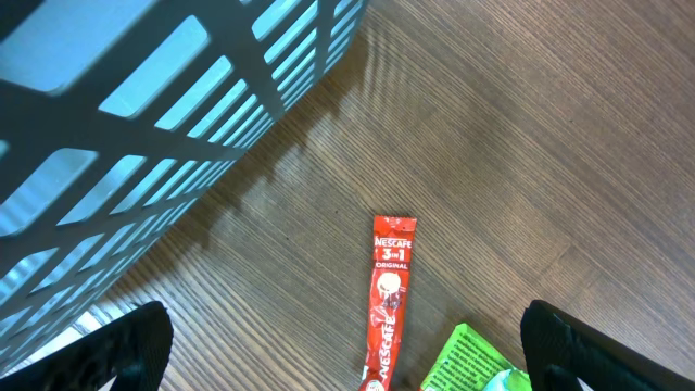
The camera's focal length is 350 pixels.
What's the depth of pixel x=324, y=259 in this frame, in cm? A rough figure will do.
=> 29 cm
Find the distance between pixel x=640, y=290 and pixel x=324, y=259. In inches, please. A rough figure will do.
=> 11 in
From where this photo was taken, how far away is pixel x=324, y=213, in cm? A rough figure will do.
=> 29 cm
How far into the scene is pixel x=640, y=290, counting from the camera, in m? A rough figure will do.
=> 0.30 m
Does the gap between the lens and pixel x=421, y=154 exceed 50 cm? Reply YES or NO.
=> NO
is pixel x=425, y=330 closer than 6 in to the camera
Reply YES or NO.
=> NO
